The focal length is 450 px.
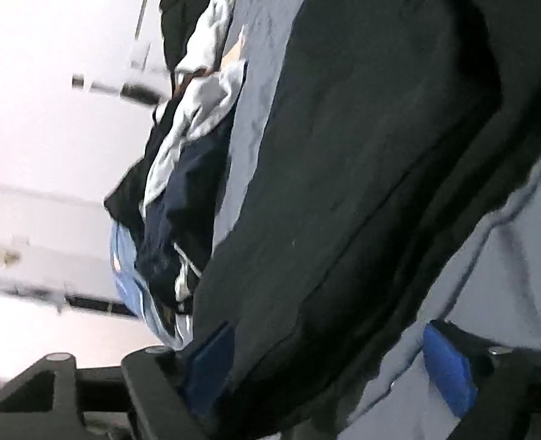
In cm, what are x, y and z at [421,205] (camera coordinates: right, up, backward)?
(4.9, 0.5, -14.4)

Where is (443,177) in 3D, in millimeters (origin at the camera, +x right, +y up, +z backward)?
(55, 14, -137)

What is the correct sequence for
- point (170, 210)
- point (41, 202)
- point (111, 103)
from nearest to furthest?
point (170, 210) < point (111, 103) < point (41, 202)

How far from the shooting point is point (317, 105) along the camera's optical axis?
0.267 metres

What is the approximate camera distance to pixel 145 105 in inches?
81.35

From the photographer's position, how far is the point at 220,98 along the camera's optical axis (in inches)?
26.76

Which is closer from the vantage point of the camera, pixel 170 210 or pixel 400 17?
pixel 400 17

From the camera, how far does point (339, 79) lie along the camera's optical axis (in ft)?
0.815

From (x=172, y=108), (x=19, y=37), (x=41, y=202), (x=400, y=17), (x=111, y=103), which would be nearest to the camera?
(x=400, y=17)

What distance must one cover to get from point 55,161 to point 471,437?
8.373 feet

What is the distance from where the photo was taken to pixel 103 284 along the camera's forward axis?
2.098 meters

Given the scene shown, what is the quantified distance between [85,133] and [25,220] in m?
0.608

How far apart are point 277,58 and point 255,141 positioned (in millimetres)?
99

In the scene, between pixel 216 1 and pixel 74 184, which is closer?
pixel 216 1

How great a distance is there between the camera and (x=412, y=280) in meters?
0.162

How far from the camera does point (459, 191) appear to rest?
0.135m

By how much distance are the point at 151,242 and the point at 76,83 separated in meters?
1.602

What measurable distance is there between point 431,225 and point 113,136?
7.449ft

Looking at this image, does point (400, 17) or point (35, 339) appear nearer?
point (400, 17)

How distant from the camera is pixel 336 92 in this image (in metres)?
0.248

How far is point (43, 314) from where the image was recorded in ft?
5.899

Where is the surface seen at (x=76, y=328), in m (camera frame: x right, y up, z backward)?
(-0.862, -0.468, -1.833)

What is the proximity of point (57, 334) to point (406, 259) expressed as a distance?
198.1cm
